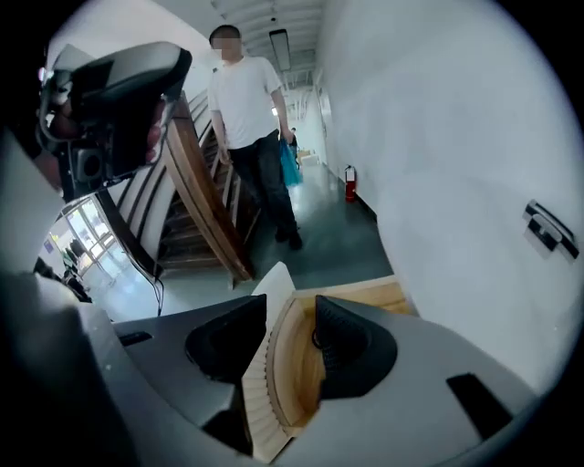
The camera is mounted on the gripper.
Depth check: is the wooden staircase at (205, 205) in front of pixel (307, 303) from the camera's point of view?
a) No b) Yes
a) No
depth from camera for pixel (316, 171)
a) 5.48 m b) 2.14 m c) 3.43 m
c) 3.43 m
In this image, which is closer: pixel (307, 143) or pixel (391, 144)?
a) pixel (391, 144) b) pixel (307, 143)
a) pixel (391, 144)
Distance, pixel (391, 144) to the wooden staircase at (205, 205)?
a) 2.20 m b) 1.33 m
b) 1.33 m
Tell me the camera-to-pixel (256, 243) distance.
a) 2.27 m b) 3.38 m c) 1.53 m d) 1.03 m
c) 1.53 m
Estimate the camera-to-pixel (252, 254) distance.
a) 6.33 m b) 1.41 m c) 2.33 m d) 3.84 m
b) 1.41 m
